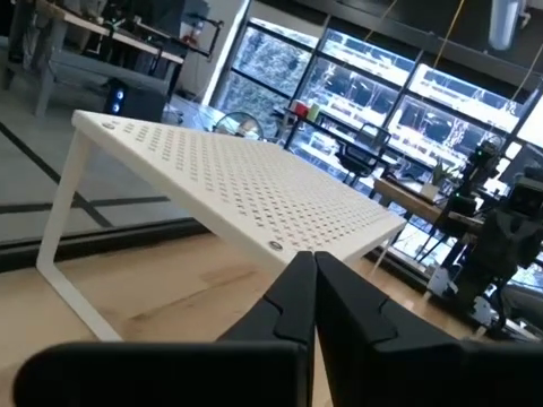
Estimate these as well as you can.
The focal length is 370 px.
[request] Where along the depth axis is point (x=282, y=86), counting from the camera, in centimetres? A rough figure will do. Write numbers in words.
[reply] Five hundred three centimetres
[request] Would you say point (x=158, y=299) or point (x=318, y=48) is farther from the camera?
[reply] Point (x=318, y=48)
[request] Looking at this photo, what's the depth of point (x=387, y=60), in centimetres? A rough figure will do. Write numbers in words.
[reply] Four hundred forty-four centimetres
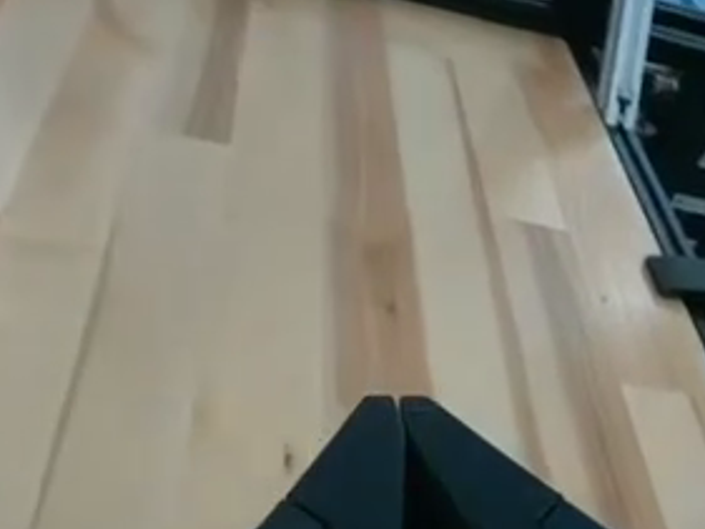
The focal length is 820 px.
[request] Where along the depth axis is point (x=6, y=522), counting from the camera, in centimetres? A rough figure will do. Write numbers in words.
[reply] Twenty-four centimetres
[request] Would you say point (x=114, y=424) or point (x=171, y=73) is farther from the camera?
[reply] Point (x=171, y=73)
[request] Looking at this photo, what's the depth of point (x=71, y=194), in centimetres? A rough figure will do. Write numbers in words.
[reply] Thirty-five centimetres
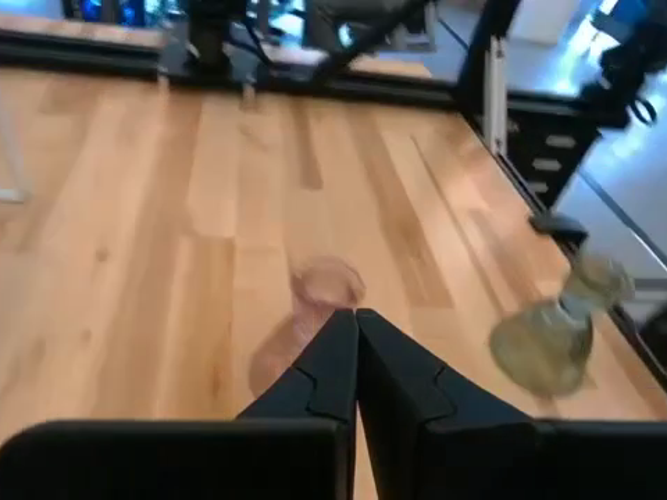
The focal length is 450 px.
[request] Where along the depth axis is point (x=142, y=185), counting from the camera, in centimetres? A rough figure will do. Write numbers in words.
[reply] Forty-two centimetres
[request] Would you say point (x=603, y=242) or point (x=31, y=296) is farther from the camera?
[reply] Point (x=603, y=242)
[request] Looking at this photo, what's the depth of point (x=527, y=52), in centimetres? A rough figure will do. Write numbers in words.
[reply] Four hundred six centimetres
